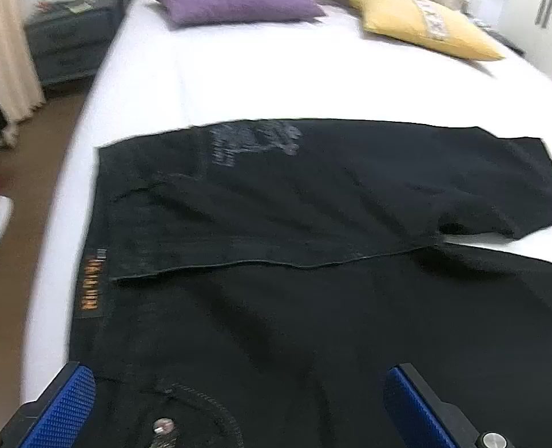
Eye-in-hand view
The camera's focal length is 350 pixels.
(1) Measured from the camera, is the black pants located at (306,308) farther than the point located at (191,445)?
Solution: yes
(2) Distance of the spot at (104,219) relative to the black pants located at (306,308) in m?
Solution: Somewhere around 0.218 m.
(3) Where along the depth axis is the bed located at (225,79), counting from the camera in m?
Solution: Approximately 0.577 m.
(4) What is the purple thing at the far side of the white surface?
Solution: It is a cushion.
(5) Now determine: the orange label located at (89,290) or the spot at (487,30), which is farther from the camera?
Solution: The spot at (487,30) is further.
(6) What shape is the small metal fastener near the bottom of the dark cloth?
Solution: Round
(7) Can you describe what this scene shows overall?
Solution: A dark garment that looks like a pair of pants is spread out on a white surface that looks like a bed. Two cushions lie at the far side, and two blue-faced gripper fingers show at the bottom edge.
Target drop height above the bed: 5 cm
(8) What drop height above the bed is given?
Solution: 5 cm
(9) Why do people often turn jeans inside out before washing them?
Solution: It helps keep the outside from fading and wearing.
